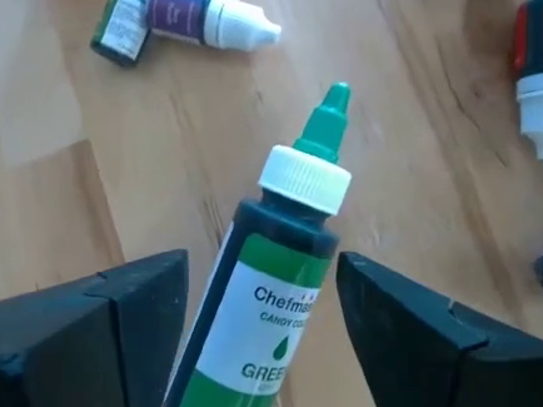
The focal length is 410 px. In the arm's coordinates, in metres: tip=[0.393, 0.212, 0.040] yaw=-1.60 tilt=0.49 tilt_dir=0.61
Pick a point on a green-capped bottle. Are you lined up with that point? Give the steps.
Green-capped bottle: at (279, 283)
Spot straight below the gripper: (275, 262)
Gap right in the image ≈ 0.001 m
Gap up in the image ≈ -0.007 m
Image right, in the arm's axes = (cos(yaw), sin(yaw)) = (cos(-1.60), sin(-1.60)) = (-0.029, -1.000)
Image up, in the arm's axes = (-sin(yaw), cos(yaw)) = (1.000, -0.029)
Move = gap right × image right + gap up × image up = 0.001 × (-0.029, -1.000) + (-0.007) × (1.000, -0.029) = (-0.007, -0.001) m
New position = tip + move = (0.393, 0.212) + (-0.007, -0.001) = (0.386, 0.211) m
Length of the move = √((-0.007)² + (-0.001)²) = 0.007 m
Lined up (within 0.02 m)? 0.007 < 0.02, so yes
